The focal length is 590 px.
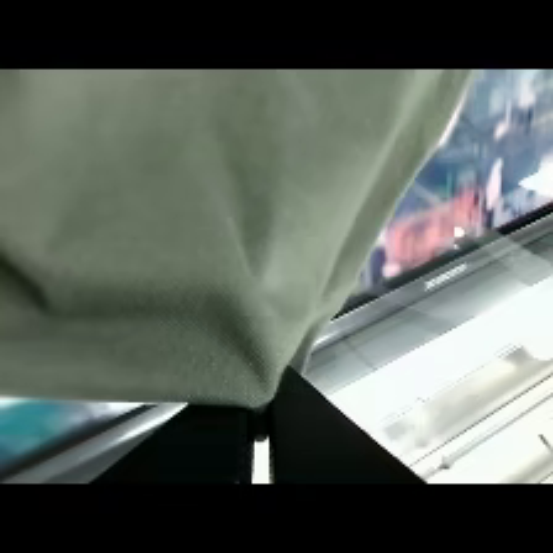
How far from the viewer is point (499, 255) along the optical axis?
32.4 cm

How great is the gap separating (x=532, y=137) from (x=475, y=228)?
50 mm

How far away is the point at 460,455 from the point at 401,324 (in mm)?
125

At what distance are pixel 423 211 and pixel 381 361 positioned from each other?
3.00 inches

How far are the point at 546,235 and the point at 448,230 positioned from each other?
0.279 feet

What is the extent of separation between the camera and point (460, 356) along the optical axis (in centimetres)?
32.4

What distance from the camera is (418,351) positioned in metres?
0.301

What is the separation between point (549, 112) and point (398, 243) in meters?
0.097

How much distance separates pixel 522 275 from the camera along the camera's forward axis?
1.068ft

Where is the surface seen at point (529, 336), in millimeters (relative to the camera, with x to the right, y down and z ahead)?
(161, 30, 352)

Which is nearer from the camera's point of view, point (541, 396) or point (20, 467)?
point (20, 467)

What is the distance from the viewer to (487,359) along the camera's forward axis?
1.114ft

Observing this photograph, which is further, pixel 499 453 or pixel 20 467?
pixel 499 453

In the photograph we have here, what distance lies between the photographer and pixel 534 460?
43.3 cm

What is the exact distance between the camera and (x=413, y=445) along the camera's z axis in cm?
34.5

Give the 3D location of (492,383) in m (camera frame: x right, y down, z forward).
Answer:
(0.142, 0.059, 0.358)

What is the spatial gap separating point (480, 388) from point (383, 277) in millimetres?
116

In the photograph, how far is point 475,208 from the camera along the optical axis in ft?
0.965

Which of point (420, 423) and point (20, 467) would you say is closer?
point (20, 467)

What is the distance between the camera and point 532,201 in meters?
0.316

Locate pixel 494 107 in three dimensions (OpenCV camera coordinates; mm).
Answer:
(105, -79, 262)
